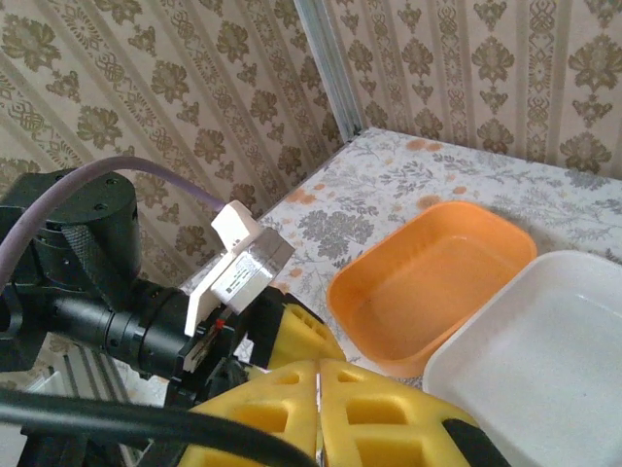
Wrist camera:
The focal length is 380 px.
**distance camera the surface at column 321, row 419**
About 6 cm

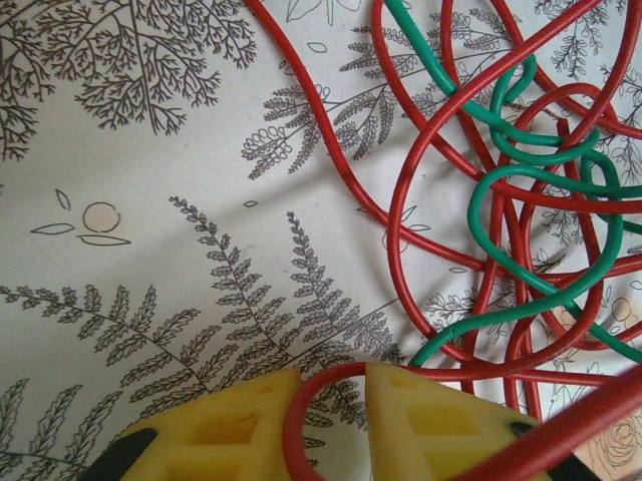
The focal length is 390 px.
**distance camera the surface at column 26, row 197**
About 8 cm

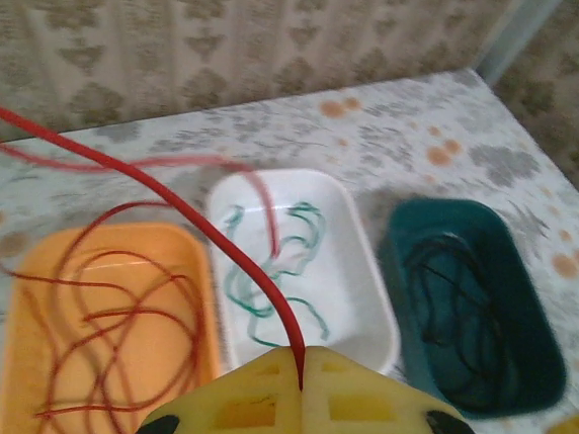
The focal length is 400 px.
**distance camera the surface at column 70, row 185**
About 47 cm

